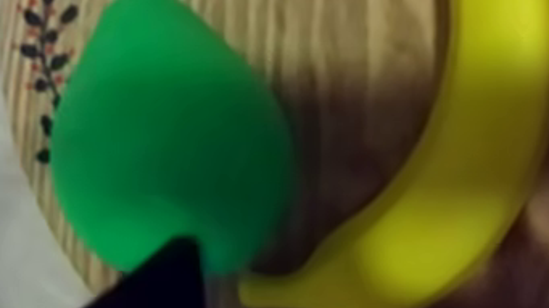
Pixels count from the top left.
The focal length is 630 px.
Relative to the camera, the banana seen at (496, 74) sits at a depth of 156 mm.
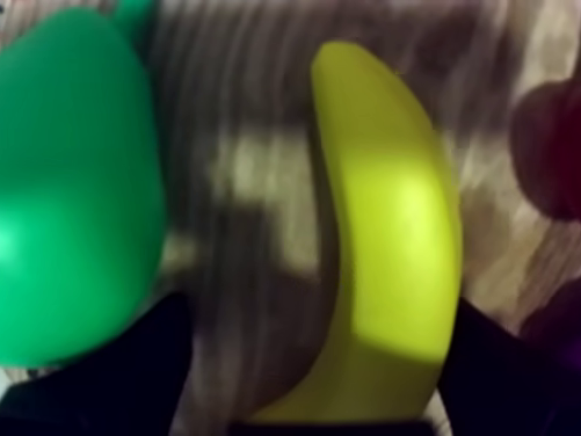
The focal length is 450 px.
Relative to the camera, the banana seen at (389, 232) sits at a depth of 95 mm.
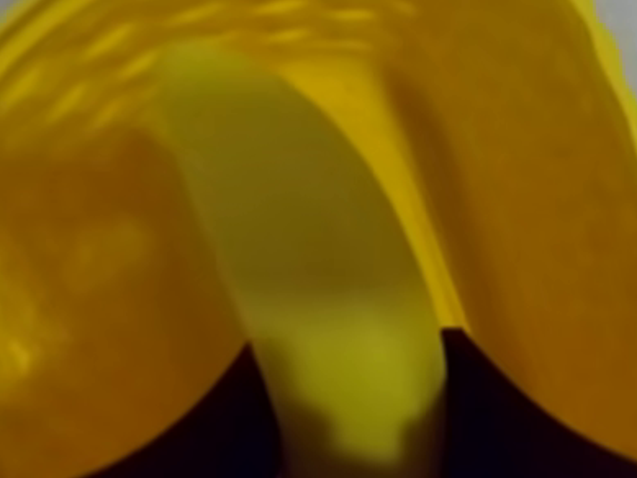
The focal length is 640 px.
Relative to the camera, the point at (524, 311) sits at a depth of 223 mm.
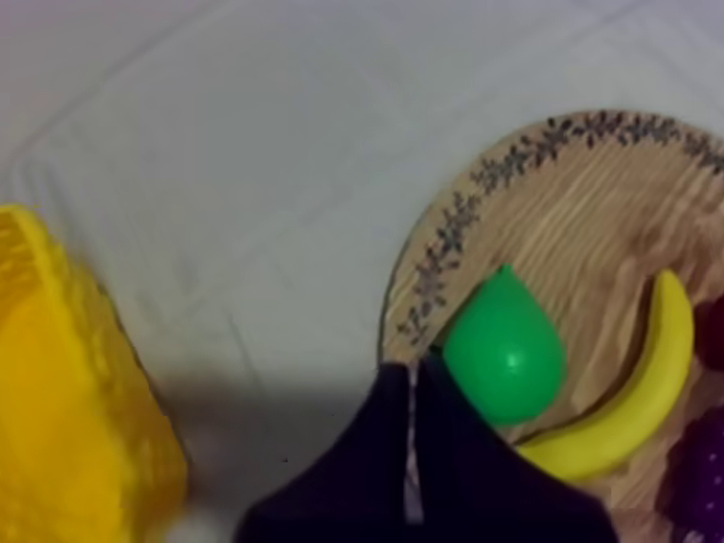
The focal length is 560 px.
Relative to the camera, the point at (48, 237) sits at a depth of 275 mm.
